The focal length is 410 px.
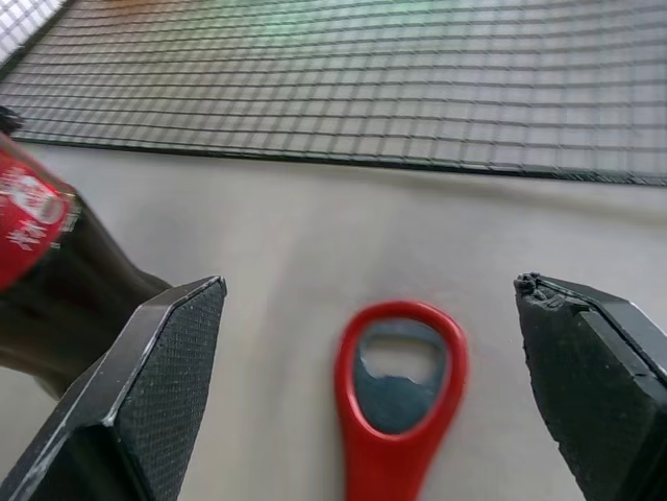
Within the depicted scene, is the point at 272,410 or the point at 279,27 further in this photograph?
the point at 279,27

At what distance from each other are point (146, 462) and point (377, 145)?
0.178 metres

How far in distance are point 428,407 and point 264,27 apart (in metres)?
0.271

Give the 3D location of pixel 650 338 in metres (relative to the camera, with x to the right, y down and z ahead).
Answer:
(0.051, 0.014, 0.065)

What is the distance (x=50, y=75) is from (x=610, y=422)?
1.393 feet

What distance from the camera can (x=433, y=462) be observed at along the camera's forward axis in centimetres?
13.3

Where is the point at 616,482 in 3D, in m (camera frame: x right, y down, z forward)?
(0.045, 0.037, 0.064)

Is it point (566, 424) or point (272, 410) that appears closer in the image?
point (566, 424)

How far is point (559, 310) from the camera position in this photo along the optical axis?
0.081m

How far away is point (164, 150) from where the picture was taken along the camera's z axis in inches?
9.97

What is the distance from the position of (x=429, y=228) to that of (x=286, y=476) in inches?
4.42

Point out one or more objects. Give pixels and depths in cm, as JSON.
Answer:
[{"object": "red bottle opener", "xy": [397, 391], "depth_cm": 14.6}]

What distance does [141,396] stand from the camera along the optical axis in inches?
2.43

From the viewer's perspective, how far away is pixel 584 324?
7.3 cm

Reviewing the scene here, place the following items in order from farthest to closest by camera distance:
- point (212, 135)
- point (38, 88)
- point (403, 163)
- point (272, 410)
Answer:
1. point (38, 88)
2. point (212, 135)
3. point (403, 163)
4. point (272, 410)

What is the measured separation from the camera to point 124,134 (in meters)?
0.270

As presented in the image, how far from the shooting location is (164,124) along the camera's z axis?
0.264m

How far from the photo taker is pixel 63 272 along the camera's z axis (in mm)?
131
